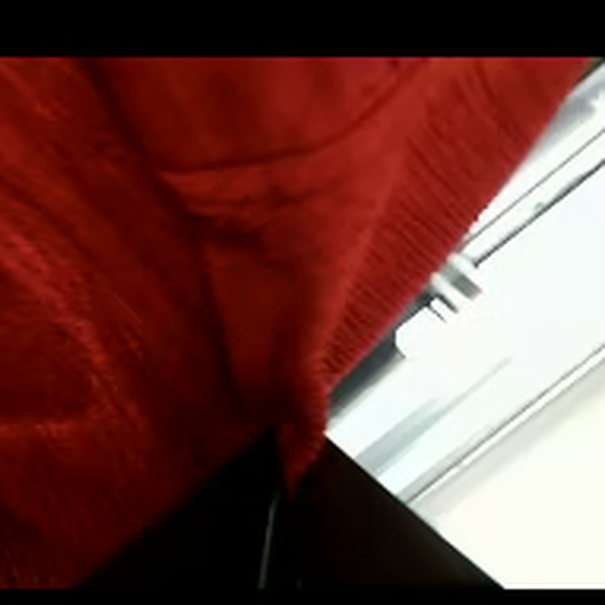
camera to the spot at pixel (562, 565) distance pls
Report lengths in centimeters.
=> About 22.2 cm.
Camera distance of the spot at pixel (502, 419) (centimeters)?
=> 20.9 cm.
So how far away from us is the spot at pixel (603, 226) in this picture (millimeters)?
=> Looks like 195 mm.
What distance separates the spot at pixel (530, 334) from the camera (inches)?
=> It's roughly 8.0 in from the lens.
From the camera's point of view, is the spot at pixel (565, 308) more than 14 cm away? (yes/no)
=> yes
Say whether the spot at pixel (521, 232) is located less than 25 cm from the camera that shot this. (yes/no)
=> yes
